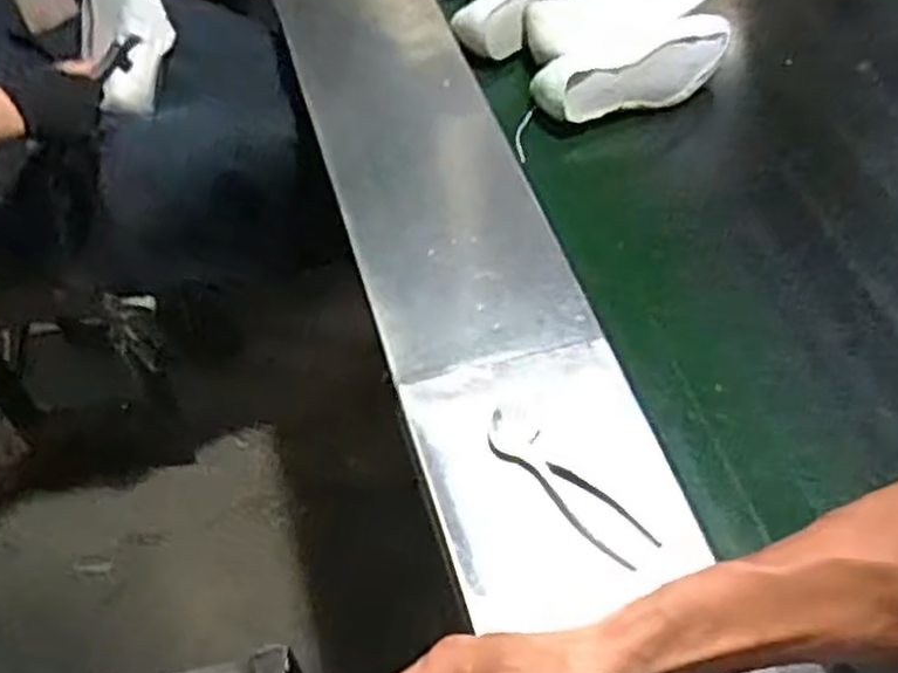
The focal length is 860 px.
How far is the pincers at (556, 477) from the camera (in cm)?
78.9
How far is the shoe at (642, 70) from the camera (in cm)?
113.8
